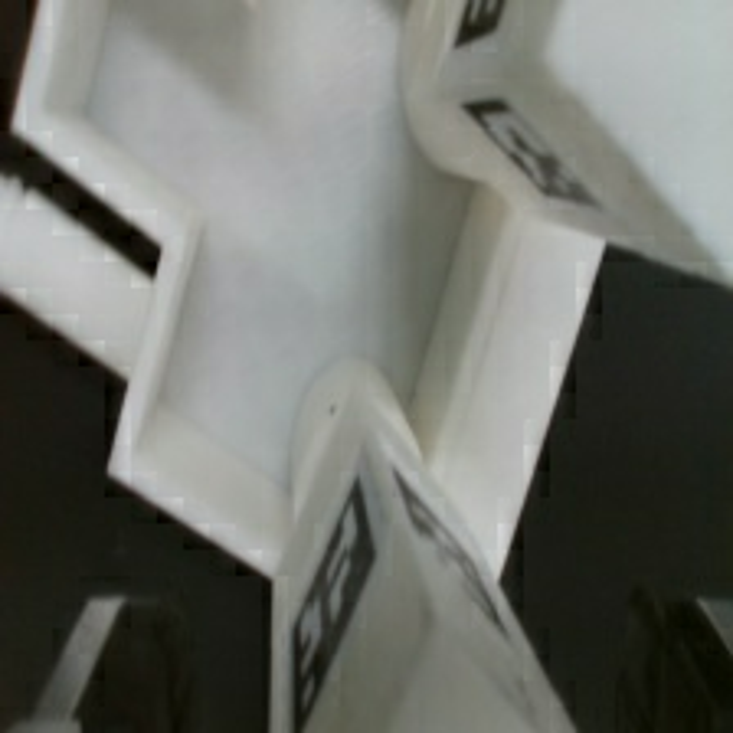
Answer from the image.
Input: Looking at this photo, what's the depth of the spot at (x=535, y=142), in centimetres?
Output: Depth: 8.1 centimetres.
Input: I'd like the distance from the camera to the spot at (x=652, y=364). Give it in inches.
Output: Somewhere near 6.4 inches.
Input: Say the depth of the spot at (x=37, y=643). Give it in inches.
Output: It's 5.6 inches away.
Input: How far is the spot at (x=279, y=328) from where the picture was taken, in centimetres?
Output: Roughly 14.2 centimetres.
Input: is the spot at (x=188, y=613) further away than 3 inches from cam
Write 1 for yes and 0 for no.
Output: 1
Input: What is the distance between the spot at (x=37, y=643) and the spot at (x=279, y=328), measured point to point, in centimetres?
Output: About 8.2 centimetres.
